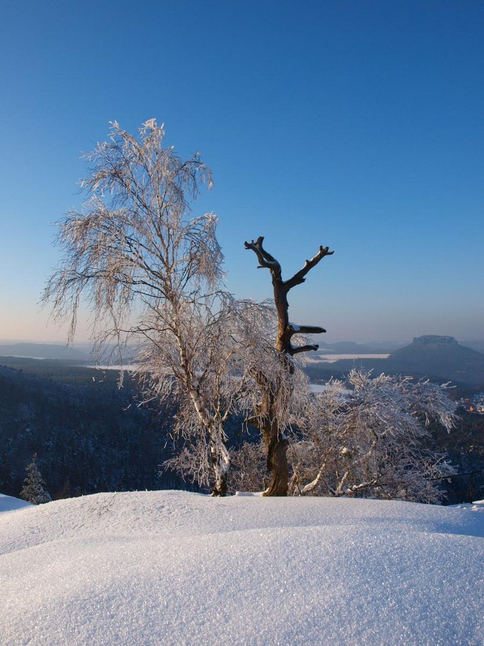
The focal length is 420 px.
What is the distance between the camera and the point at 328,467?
36.9 feet

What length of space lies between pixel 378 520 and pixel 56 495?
73.0 meters

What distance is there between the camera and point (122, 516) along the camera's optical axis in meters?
5.87

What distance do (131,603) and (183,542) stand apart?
120cm

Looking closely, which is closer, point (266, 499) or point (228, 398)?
point (266, 499)

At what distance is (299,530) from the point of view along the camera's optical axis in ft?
12.0

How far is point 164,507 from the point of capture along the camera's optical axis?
6113 millimetres

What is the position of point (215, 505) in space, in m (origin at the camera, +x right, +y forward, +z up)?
(-0.39, 6.22, -2.68)

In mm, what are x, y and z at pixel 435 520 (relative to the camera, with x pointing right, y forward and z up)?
(2322, 5051, -2358)

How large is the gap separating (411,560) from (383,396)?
6.75m

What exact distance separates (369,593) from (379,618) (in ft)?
0.70

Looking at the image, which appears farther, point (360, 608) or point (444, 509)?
point (444, 509)

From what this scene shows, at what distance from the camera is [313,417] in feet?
35.1

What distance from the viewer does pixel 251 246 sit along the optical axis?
912 centimetres

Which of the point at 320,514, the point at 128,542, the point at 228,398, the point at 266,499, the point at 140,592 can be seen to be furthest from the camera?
the point at 228,398

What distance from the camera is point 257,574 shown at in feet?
8.98

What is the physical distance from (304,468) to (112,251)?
8.65 m

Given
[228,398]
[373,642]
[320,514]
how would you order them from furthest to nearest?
[228,398] > [320,514] > [373,642]

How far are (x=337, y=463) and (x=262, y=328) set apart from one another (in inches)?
208

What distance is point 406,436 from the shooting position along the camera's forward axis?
10461 mm

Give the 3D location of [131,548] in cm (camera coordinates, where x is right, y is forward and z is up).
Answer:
(-99, 378, -202)

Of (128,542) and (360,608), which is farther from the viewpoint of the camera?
(128,542)

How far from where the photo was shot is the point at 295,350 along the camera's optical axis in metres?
9.09
